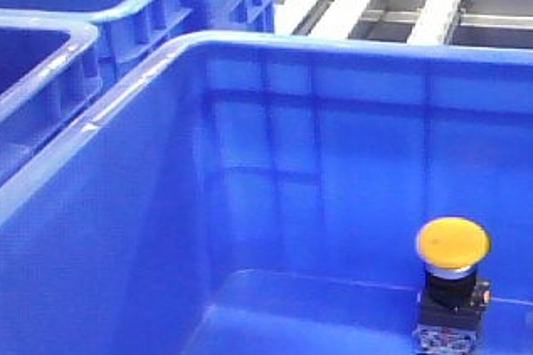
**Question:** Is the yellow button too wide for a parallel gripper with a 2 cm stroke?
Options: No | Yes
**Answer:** Yes

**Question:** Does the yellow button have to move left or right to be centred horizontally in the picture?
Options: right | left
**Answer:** left

